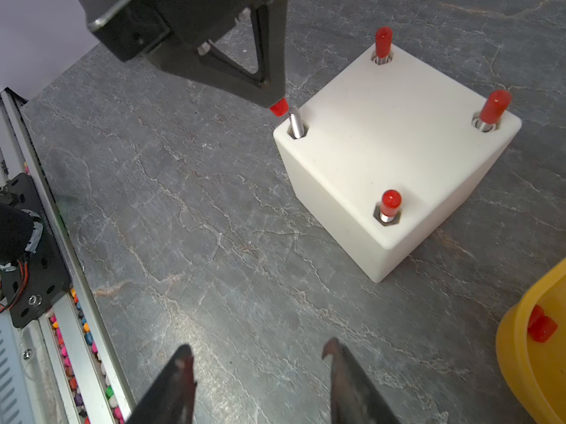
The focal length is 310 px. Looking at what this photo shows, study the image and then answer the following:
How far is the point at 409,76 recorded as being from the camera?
0.688ft

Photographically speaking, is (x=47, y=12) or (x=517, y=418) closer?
(x=517, y=418)

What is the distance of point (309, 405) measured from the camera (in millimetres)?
253

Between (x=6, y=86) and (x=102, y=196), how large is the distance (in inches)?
13.51

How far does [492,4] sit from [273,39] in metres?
0.362

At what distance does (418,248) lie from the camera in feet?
0.911

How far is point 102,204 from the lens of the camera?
1.188 ft

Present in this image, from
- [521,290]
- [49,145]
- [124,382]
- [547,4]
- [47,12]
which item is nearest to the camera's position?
[521,290]

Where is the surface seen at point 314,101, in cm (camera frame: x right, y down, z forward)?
(2.2, -7.5, 21.7)

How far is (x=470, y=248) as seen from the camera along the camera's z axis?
0.887 ft

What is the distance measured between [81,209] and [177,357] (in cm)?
35.8

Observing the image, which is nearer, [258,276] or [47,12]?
[258,276]

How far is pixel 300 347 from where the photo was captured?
0.268 metres

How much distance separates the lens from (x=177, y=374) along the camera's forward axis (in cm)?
8.2

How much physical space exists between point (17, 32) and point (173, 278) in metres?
0.481

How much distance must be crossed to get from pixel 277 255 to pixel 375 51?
18.1 centimetres

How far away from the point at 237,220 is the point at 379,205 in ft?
0.570

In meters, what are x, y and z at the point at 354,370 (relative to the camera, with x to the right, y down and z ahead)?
(0.018, 0.038, 0.084)

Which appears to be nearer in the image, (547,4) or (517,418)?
(517,418)

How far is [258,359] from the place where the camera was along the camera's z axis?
0.271m

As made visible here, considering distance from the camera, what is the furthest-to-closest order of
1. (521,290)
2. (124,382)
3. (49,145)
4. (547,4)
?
1. (49,145)
2. (547,4)
3. (124,382)
4. (521,290)

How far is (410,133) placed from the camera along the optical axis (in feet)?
0.640

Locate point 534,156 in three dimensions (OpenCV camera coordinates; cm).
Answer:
(22.1, -4.7, 28.7)
